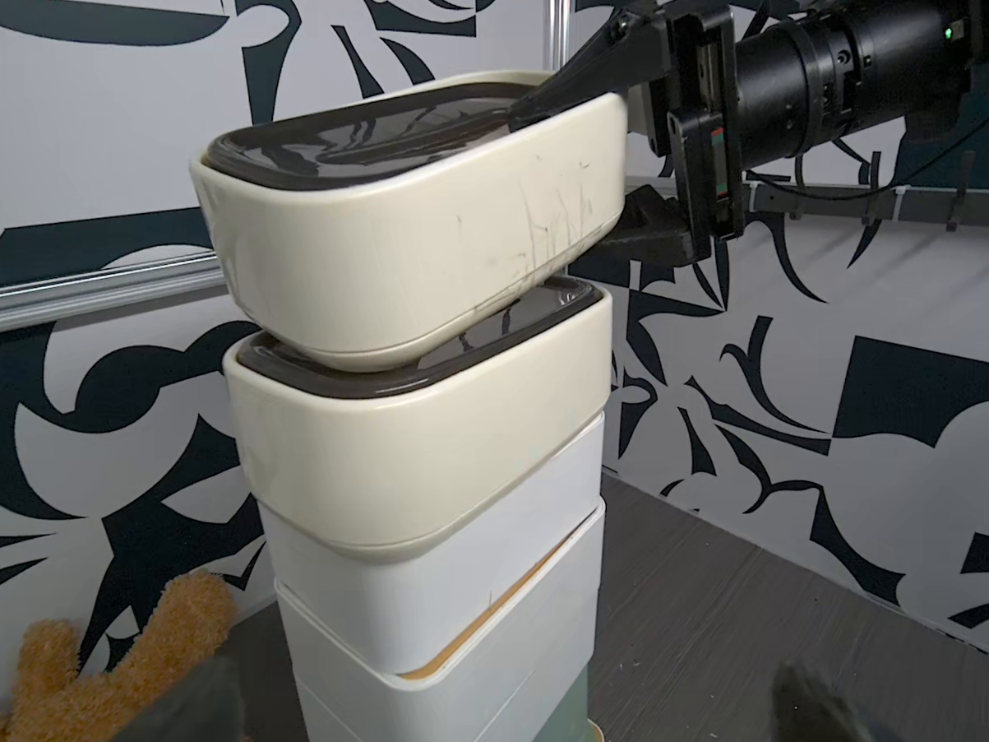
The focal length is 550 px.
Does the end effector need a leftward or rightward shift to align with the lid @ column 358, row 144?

left

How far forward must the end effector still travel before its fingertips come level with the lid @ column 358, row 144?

6.5in

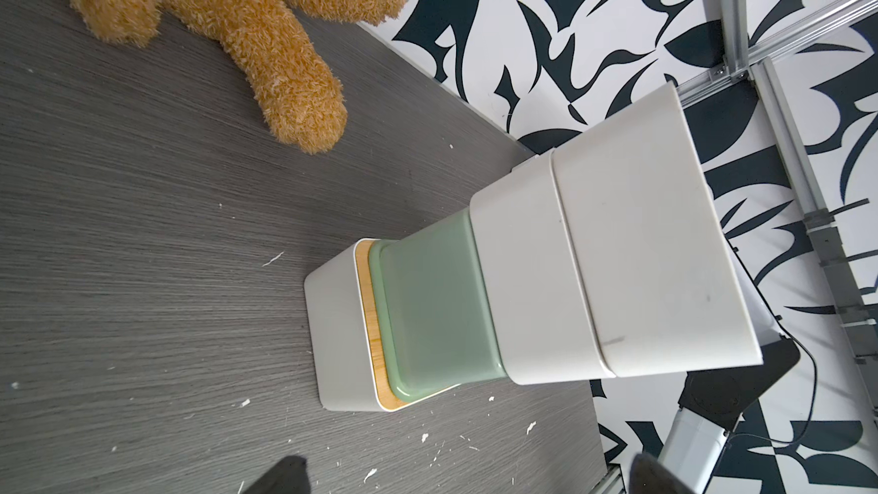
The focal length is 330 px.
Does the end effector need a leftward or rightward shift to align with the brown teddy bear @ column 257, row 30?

left

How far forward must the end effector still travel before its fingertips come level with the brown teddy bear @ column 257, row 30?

10.4in

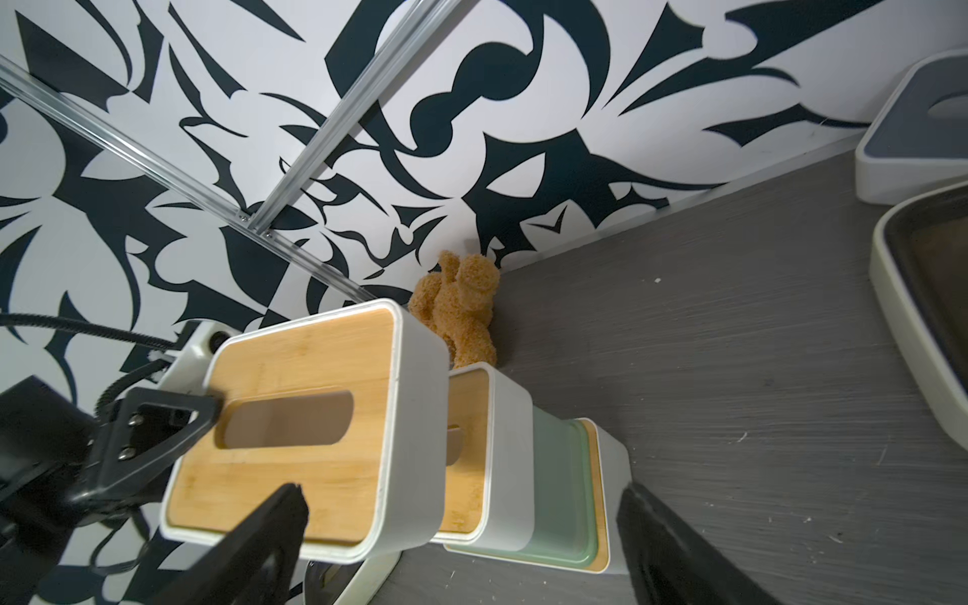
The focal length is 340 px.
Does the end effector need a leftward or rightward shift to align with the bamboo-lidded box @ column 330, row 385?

left

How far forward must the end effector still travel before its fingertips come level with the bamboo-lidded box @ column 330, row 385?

3.7in

